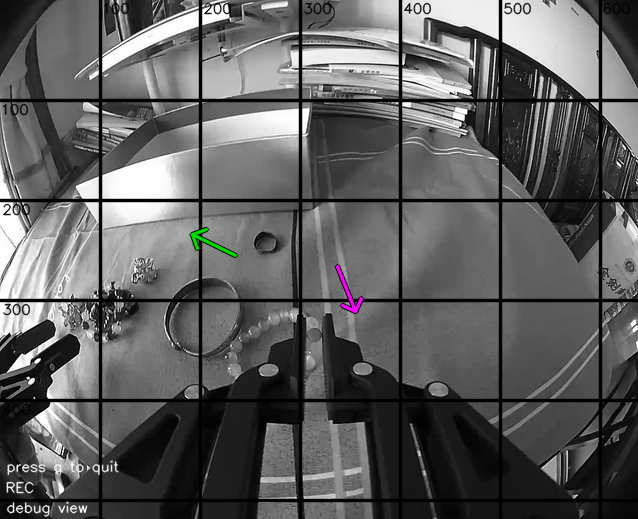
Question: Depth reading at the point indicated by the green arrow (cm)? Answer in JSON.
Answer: {"answer_cm": 20.5}

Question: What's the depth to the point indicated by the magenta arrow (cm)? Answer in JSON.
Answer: {"answer_cm": 15.2}

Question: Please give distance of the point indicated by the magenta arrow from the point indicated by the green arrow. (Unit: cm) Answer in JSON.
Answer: {"answer_cm": 15.9}

